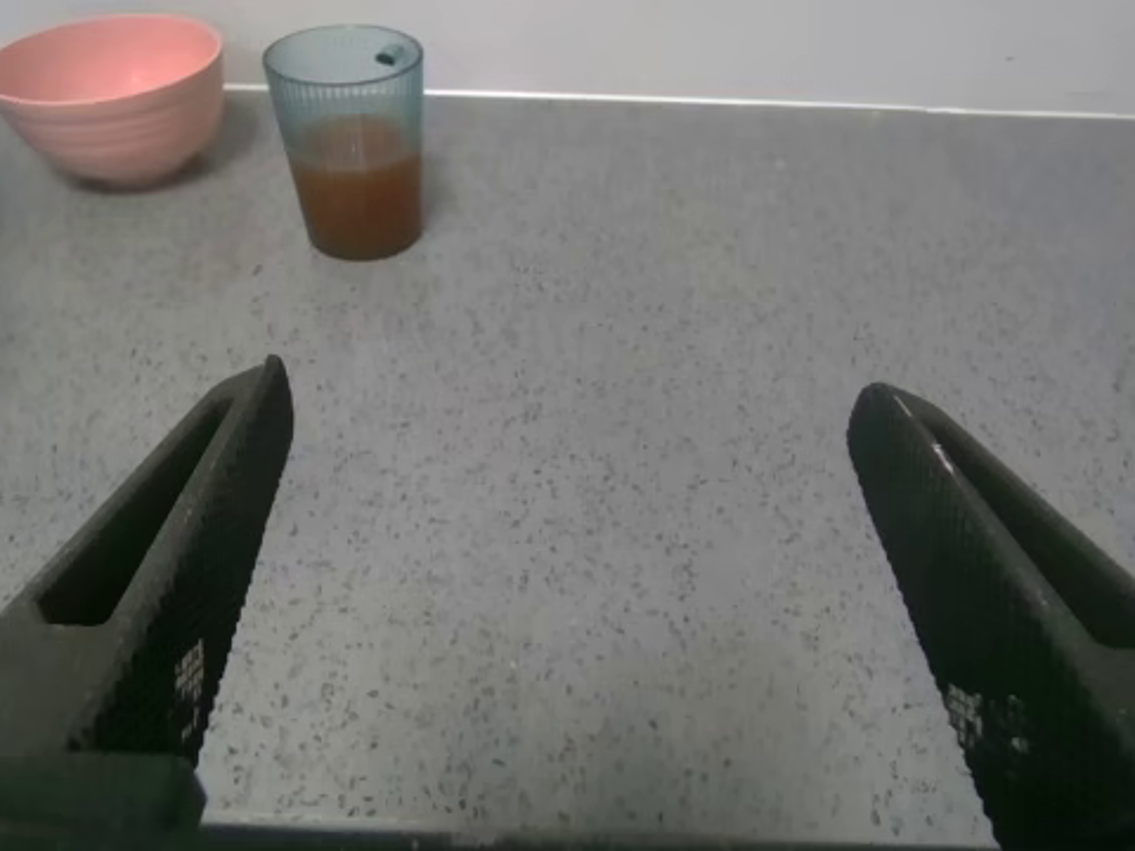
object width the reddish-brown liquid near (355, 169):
7 centimetres
